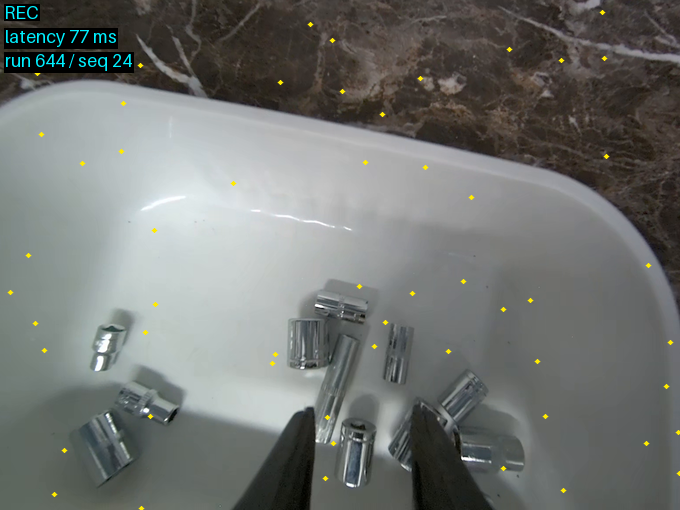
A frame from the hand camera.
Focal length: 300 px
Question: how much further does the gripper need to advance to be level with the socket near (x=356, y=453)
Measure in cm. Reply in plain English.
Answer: 2.0 cm in the pointing direction.

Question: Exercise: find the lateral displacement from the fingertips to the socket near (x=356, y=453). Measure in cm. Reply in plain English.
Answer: Should be 0.2 cm left.

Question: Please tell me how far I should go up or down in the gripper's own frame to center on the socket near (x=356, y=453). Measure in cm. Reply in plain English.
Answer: I'd say 4.8 cm down.

